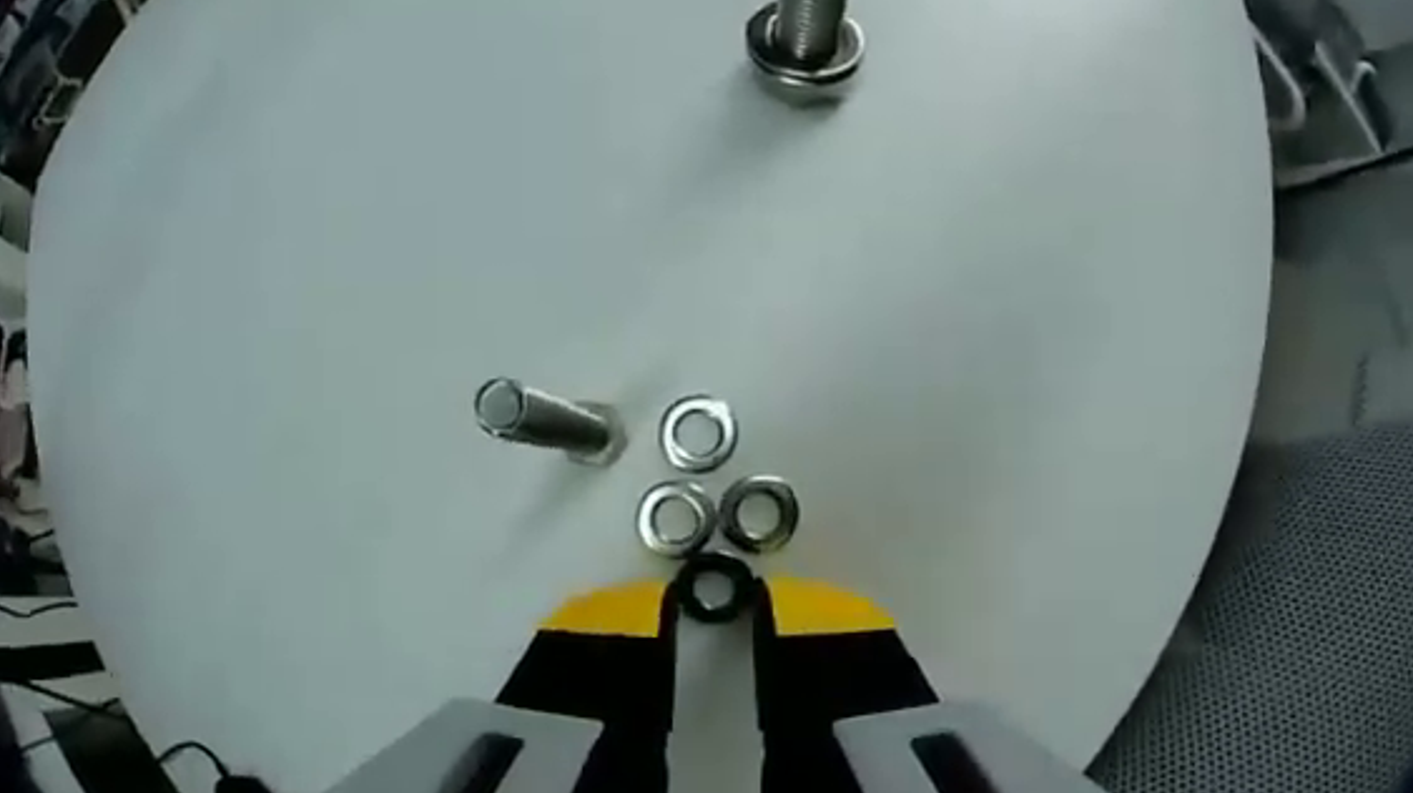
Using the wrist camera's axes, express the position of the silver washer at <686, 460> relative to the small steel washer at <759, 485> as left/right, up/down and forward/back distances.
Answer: Left 1.8 centimetres, up 0.6 centimetres and forward 0.2 centimetres.
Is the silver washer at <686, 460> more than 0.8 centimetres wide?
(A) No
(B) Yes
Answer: (B) Yes
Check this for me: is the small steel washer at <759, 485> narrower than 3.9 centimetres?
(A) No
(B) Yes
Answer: (B) Yes
